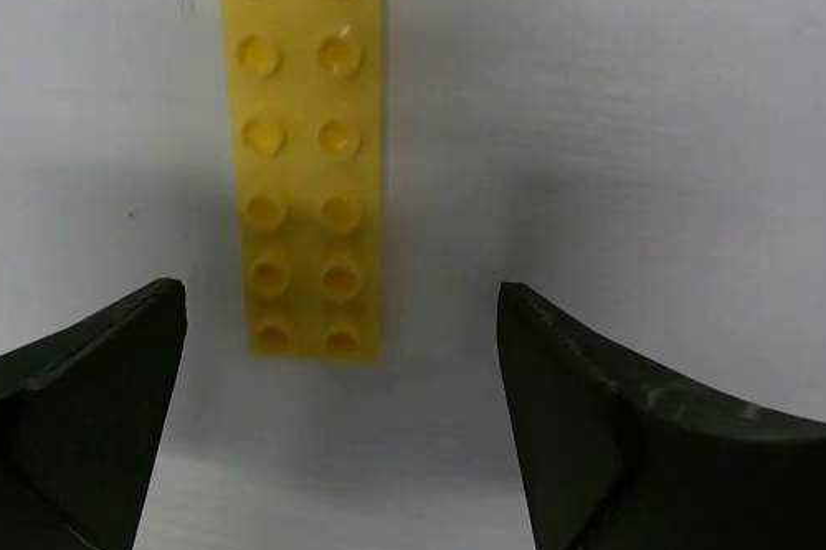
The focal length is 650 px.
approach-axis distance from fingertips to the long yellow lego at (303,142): 0.02 m.
